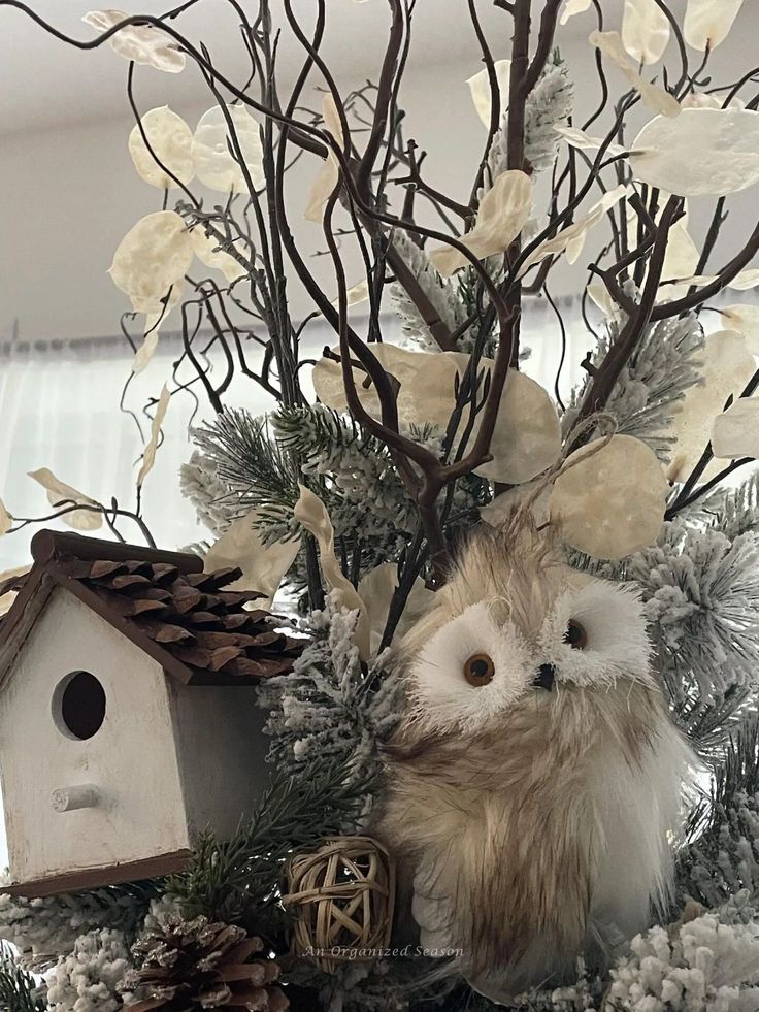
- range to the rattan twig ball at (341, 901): 25 inches
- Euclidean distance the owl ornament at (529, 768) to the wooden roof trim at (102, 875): 8 inches
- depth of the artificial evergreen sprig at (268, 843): 26 inches
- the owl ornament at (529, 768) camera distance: 25 inches
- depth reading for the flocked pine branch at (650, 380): 28 inches
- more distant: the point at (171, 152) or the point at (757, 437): The point at (171, 152)
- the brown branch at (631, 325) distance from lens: 27 inches
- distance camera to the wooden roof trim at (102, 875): 28 inches
